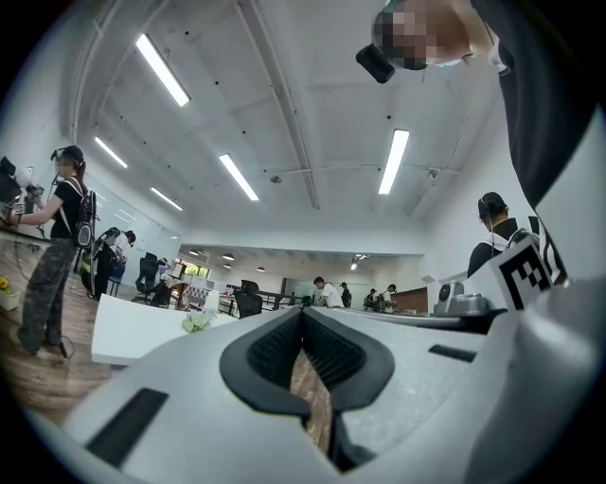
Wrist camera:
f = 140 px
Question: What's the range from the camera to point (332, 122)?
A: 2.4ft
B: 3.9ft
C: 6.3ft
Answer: C: 6.3ft

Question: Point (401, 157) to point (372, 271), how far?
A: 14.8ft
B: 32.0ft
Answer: A: 14.8ft

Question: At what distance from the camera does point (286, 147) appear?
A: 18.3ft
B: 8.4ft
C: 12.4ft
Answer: B: 8.4ft

